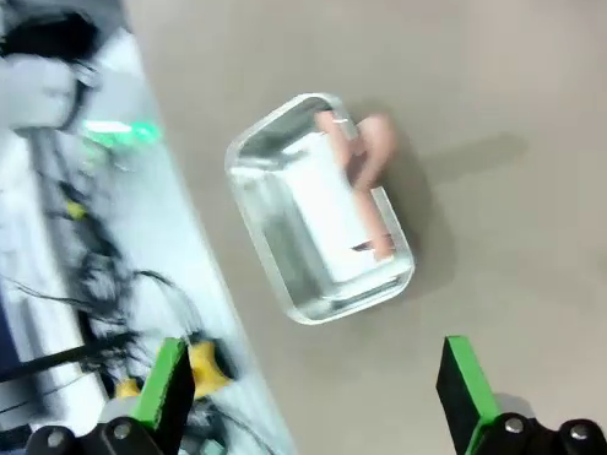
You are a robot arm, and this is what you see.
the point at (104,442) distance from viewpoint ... 9 centimeters.
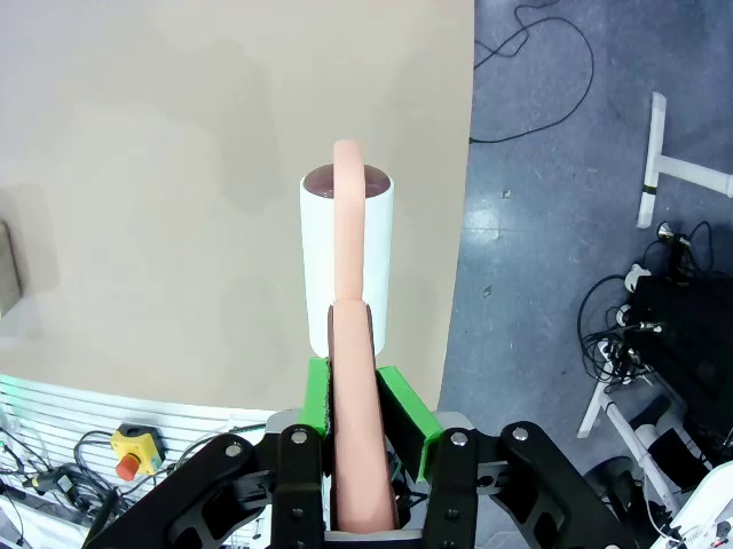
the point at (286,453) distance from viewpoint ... 10 centimeters.
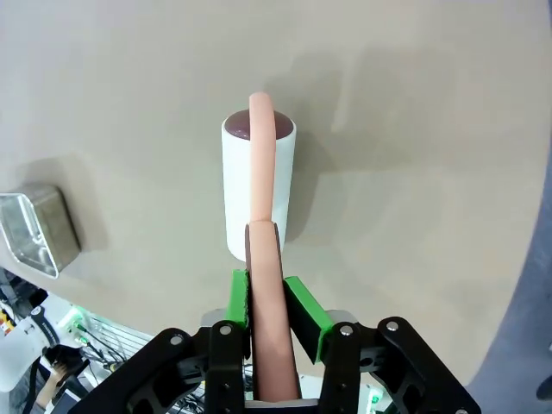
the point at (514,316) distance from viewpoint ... 22 centimeters.
